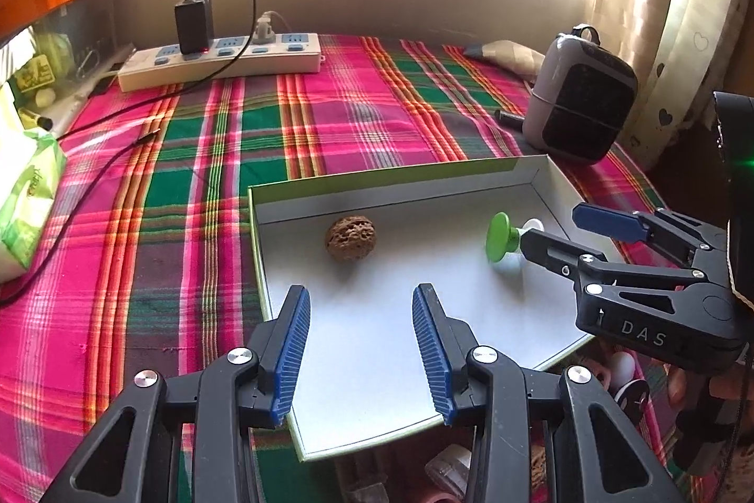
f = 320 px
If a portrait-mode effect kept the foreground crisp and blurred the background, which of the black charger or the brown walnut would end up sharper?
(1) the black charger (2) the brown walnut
(2) the brown walnut

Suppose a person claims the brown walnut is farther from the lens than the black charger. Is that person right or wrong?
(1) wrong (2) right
(1) wrong

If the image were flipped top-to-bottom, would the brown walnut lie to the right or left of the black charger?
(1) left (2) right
(2) right

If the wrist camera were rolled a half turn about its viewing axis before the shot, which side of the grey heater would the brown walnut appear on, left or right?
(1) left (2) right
(2) right

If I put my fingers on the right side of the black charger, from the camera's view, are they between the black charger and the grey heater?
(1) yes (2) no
(1) yes

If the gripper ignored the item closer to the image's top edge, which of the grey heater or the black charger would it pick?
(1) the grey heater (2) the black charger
(1) the grey heater

